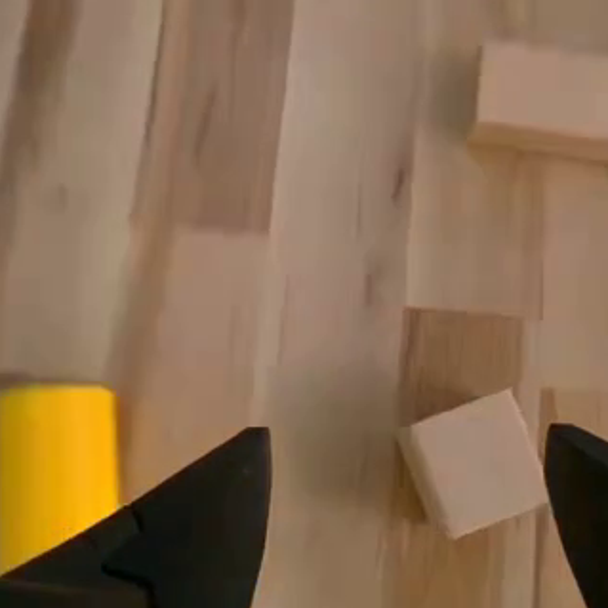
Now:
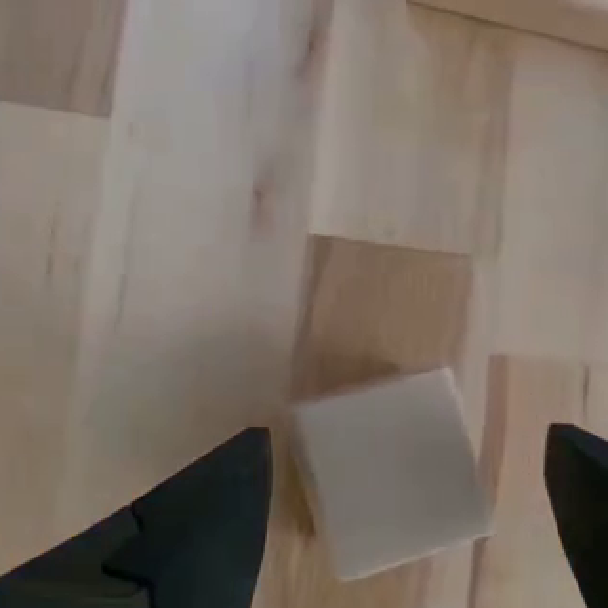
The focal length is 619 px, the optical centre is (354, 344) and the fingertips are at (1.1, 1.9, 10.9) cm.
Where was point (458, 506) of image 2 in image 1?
[523, 487]
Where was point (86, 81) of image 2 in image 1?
[255, 208]
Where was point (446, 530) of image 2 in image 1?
[517, 502]
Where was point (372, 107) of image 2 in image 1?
[445, 217]
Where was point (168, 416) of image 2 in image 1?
[314, 437]
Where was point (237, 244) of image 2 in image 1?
[356, 316]
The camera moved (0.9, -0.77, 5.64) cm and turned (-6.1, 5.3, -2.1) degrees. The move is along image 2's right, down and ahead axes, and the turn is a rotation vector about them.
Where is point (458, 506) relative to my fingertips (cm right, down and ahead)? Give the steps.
In image 1: (523, 487)
Lens distortion: small
Without the rotation = (523, 487) rotated by (6.1, -5.3, 2.1) degrees = (456, 422)
Parallax in y = 422 - 506 = -84 px
Pixels from centre = 422 - 344 = 78 px
Depth = (focal length * move down - pixels from centre * move ahead) / parallax = (619 * (-0.77) - 78 * 5.64) / (-84) = (-476.63 - 439.92) / (-84) = -916.55 / (-84) = 10.9 cm
Right of the camera = (x - centre x) * depth / focal length = (458 - 354) * 10.9 / 619 = 1.8 cm
Down from the camera = (y - centre y) * depth / focal length = (506 - 344) * 10.9 / 619 = 2.9 cm
Offset = (right, down, depth) - fingertips = (1.8, 2.9, 10.9) - (1.1, 1.9, 10.9) = (0.7, 1.0, 0.0) cm
Between the fingers? yes
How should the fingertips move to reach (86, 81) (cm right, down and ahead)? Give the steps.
In image 1: (255, 208)
Lens distortion: small
Without the rotation = (255, 208) rotated by (6.1, -5.3, 2.1) degrees = (198, 129)
Parallax in x = 198 - 86 = 112 px
Pixels from centre = 198 - 354 = -156 px
Depth = (focal length * move right - pixels from centre * move ahead) / parallax = (619 * 0.9 - (-156) * 5.64) / 112 = (557.1 - (-879.84)) / 112 = 1436.94 / 112 = 12.8 cm
Right of the camera = (x - centre x) * depth / focal length = (86 - 354) * 12.8 / 619 = -5.5 cm
Down from the camera = (y - centre y) * depth / focal length = (81 - 344) * 12.8 / 619 = -5.4 cm
Offset = (right, down, depth) - fingertips = (-5.5, -5.4, 12.8) - (1.1, 1.9, 10.9) = (-6.6, -7.3, 1.9) cm
Between the fingers? no
